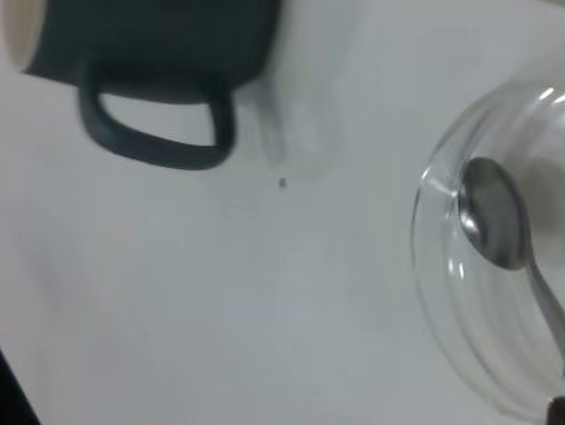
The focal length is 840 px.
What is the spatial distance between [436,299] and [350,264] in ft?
0.153

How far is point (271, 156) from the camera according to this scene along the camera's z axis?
0.329 metres

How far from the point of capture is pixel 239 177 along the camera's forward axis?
1.157ft

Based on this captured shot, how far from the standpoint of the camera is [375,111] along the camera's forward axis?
26.9 centimetres

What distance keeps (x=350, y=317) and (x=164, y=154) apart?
0.085 m

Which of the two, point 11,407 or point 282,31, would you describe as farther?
point 11,407

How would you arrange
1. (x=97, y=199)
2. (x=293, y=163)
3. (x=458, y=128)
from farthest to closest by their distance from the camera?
(x=97, y=199)
(x=293, y=163)
(x=458, y=128)

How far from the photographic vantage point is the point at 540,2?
0.683 ft

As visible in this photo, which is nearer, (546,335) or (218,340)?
(546,335)

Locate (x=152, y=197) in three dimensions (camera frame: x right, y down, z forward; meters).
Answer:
(-0.068, -0.008, 0.440)

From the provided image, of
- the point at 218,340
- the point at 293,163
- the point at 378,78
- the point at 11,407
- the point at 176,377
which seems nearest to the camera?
the point at 378,78

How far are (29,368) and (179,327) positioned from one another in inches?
12.33

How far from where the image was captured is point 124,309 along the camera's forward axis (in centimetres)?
48.2

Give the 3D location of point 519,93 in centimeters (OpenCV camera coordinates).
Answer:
(6.0, -3.0, 21.2)

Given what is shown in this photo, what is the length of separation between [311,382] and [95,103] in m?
0.125

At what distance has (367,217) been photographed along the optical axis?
10.80 inches

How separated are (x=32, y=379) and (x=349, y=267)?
463 mm

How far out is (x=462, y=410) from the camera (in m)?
0.237

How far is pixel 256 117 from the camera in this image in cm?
33.9

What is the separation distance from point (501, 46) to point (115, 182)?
1.015 feet

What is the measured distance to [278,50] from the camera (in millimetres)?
321

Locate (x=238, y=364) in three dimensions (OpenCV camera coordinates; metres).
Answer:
(-0.019, 0.065, 0.360)

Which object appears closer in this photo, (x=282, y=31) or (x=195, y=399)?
(x=282, y=31)
